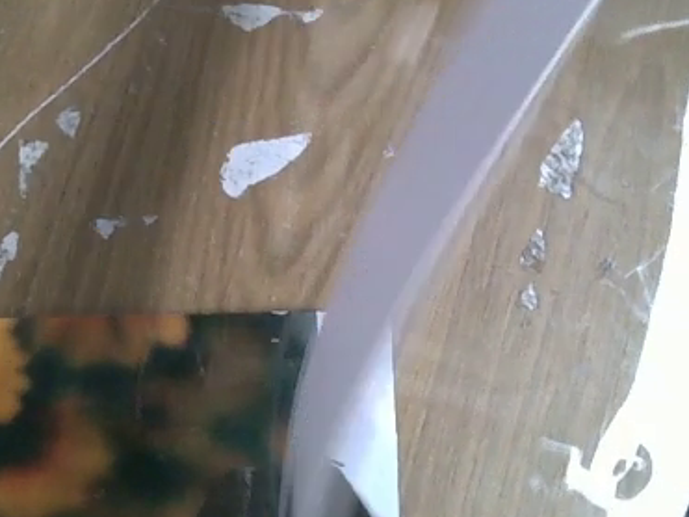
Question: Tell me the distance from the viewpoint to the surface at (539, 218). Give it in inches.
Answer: 7 in.

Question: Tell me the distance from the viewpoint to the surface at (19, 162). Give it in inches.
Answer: 6 in.

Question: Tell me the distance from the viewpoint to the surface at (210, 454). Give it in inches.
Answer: 6 in.

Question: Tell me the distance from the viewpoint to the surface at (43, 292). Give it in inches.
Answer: 6 in.

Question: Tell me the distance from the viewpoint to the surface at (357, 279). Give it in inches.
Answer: 6 in.

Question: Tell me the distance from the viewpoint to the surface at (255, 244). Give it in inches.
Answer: 6 in.

